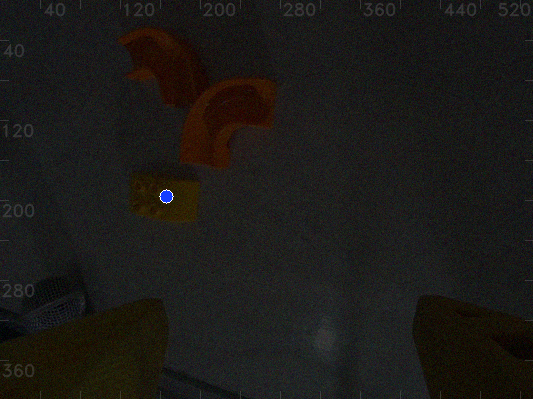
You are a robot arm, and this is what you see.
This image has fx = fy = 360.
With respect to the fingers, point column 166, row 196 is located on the left.
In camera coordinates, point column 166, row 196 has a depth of 267 mm.
